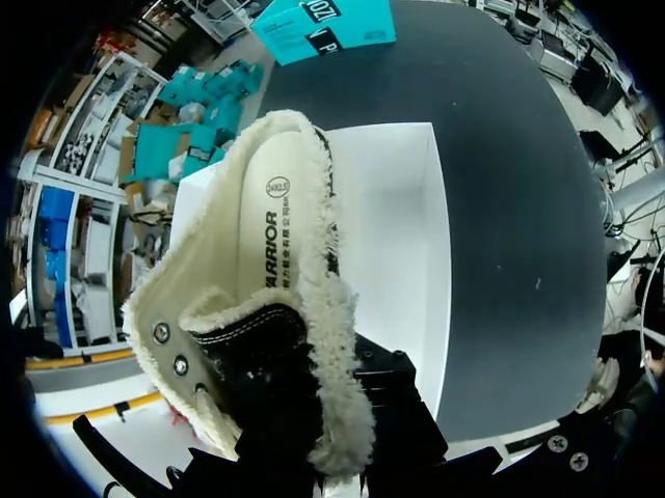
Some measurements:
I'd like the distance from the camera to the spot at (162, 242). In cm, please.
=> Around 108.8 centimetres.
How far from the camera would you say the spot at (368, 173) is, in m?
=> Around 0.235 metres.
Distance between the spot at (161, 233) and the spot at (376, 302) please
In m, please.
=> Around 1.440 metres.
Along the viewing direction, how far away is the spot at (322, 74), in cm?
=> Around 34.3 centimetres.
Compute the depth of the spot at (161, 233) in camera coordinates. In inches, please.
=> Around 42.0 inches.
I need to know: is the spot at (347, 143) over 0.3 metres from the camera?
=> Nope.
